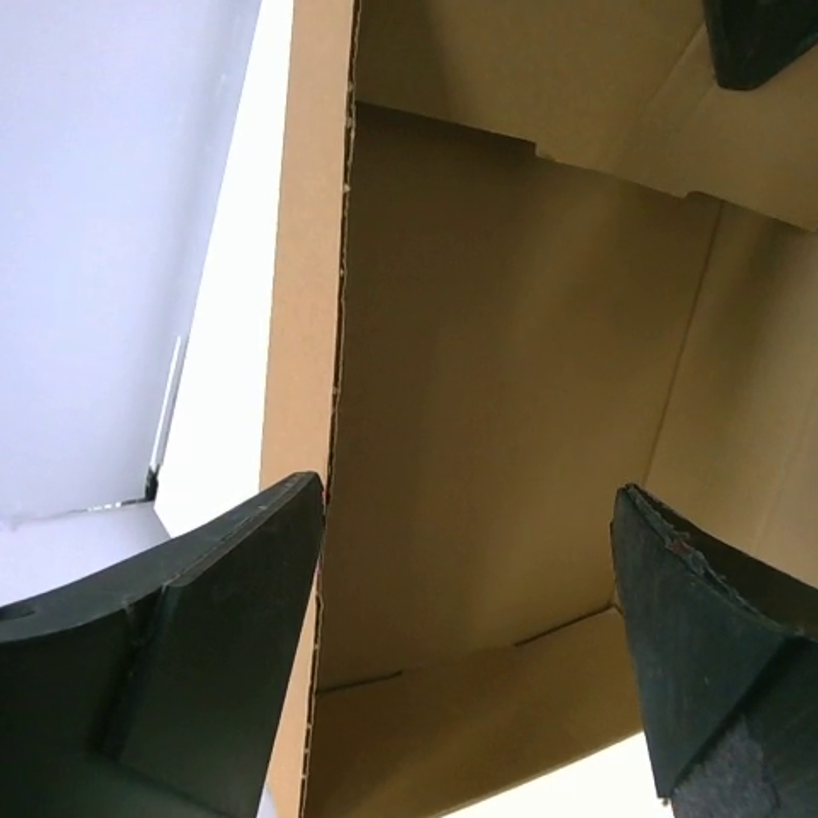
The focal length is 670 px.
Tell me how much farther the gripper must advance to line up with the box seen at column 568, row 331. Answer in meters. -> 0.110
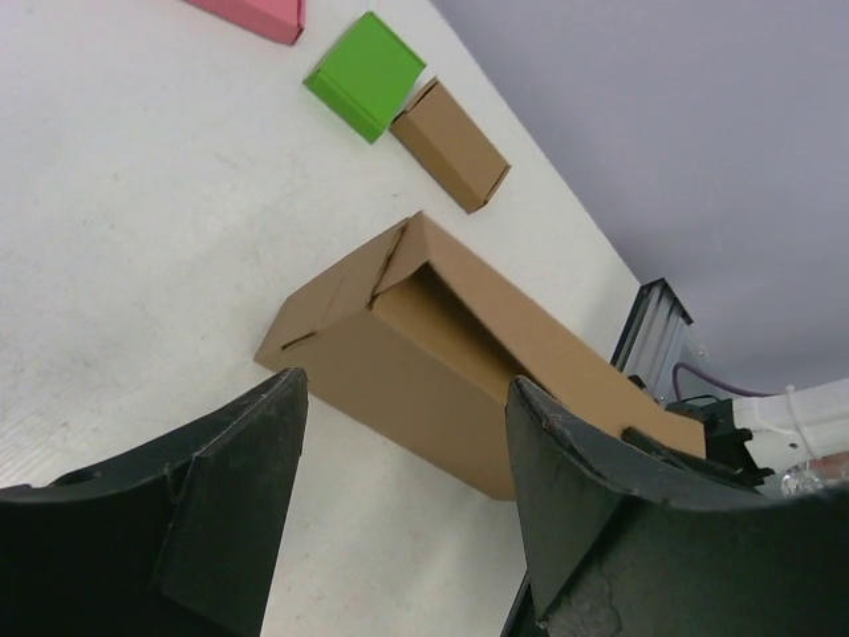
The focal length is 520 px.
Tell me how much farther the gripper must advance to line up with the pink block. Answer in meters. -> 0.426
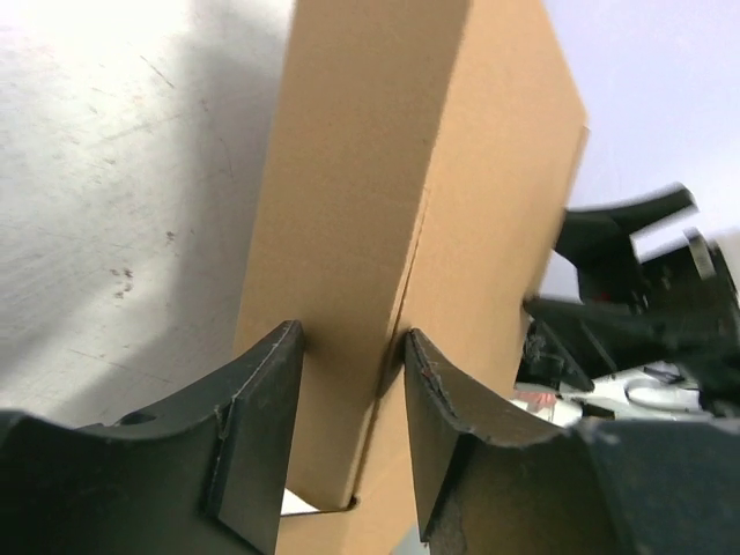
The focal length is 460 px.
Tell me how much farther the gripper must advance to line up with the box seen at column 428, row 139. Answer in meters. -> 0.032
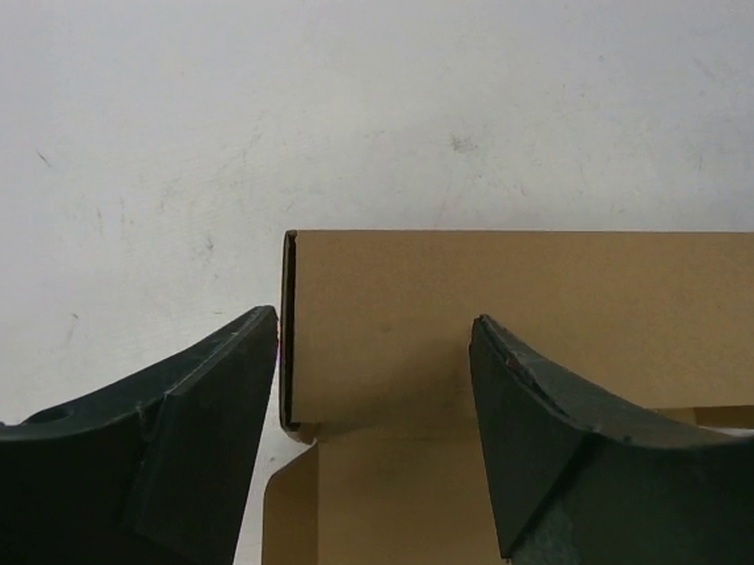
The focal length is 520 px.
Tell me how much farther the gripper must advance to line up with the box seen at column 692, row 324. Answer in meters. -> 0.011
